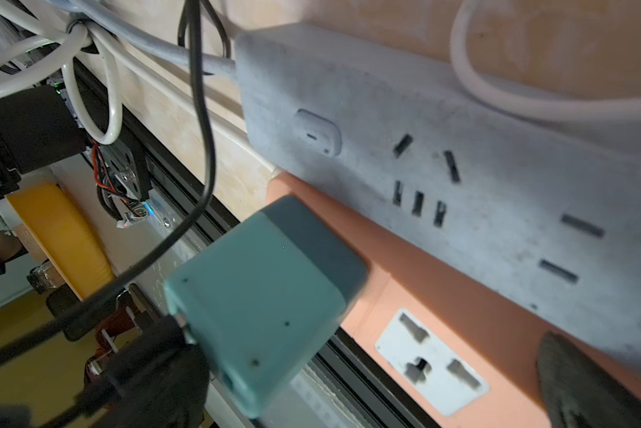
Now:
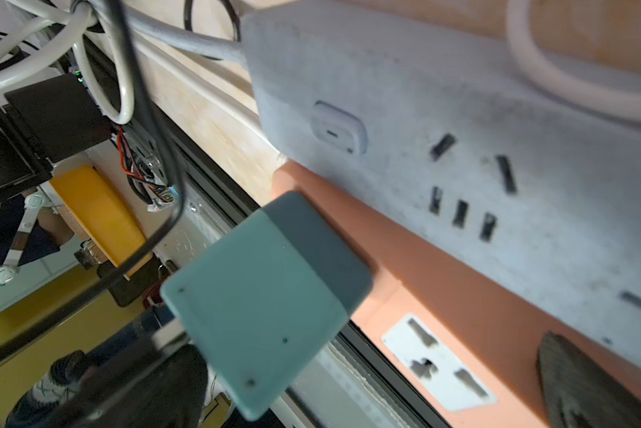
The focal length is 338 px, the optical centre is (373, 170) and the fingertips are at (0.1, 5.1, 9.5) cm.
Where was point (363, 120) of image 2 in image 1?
[339, 125]
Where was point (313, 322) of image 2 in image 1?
[313, 309]
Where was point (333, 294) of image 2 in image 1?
[331, 282]
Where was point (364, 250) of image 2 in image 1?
[356, 247]
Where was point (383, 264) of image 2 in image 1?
[373, 259]
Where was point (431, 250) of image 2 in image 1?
[397, 241]
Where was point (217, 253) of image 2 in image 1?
[219, 250]
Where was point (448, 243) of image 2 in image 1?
[408, 232]
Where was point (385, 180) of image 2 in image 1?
[355, 177]
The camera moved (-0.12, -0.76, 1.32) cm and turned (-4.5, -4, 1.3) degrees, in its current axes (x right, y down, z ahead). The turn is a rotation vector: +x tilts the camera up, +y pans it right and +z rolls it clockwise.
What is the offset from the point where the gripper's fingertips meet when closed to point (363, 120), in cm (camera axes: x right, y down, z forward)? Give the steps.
Match in image 1: (339, 125)
Lens distortion: small
Without the rotation = (339, 125) rotated by (4.5, 4, -1.3) degrees = (361, 98)
Disparity in y = 98 − 120 = -22 px
Pixels from centre = 98 − 170 = -72 px
Depth = (focal length × move down − pixels from centre × move ahead) ÷ disparity = (338 × (-0.76) − (-72) × 1.32) ÷ (-22) = (-256.88 − (-95.04)) ÷ (-22) = -161.84 ÷ (-22) = 7.4 cm
Right of the camera = (x − centre x) × depth ÷ focal length = (363 − 373) × 7.4 ÷ 338 = -0.2 cm
Down from the camera = (y − centre y) × depth ÷ focal length = (120 − 170) × 7.4 ÷ 338 = -1.1 cm
Offset = (right, down, depth) − fingertips = (-0.2, -1.1, 7.4) − (0.1, 5.1, 9.5) = (-0.3, -6.2, -2.1) cm
Would the fingertips close on that exact spot? no
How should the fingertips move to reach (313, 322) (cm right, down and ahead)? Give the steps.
Match in image 1: (313, 309)
Lens distortion: small
Without the rotation = (313, 309) rotated by (4.5, 4, -1.3) degrees = (341, 279)
Disparity in y = 279 − 322 = -43 px
Pixels from centre = 279 − 170 = 109 px
Depth = (focal length × move down − pixels from centre × move ahead) ÷ disparity = (338 × (-0.76) − 109 × 1.32) ÷ (-43) = (-256.88 − 143.88) ÷ (-43) = -400.76 ÷ (-43) = 9.3 cm
Right of the camera ≈ -1.6 cm
Down from the camera ≈ 3.9 cm
Offset = (right, down, depth) − fingertips = (-1.6, 3.9, 9.3) − (0.1, 5.1, 9.5) = (-1.7, -1.2, -0.2) cm
Would the fingertips close on that exact spot? maybe
